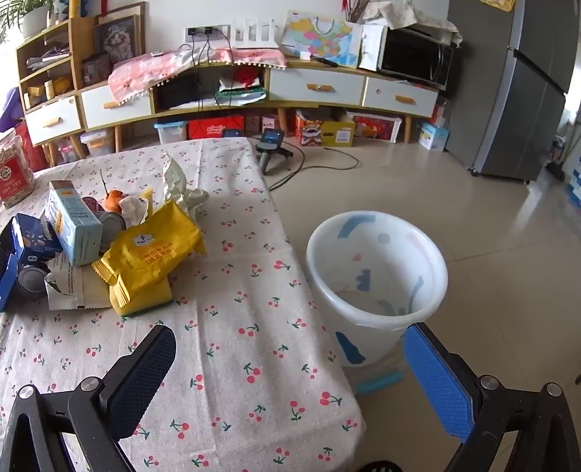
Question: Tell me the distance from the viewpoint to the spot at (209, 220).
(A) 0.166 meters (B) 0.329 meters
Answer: B

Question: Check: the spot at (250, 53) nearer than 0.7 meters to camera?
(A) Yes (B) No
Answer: B

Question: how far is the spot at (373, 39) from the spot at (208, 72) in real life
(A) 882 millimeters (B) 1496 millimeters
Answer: A

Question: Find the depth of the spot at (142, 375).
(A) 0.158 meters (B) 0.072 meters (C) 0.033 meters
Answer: B

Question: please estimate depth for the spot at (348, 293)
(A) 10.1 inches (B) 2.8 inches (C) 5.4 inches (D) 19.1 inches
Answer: D

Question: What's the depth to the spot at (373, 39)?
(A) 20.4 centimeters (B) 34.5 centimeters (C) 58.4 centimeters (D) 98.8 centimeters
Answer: D

